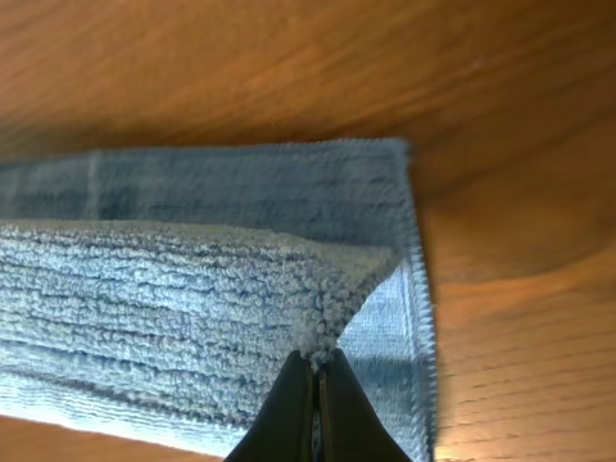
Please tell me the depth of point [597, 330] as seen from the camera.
13.2 cm
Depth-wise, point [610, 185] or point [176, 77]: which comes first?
Point [610, 185]
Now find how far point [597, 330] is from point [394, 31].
12.3 cm
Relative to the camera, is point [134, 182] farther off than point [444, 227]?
Yes
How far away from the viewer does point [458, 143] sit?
14.5 cm
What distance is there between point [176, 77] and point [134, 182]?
5.2 cm
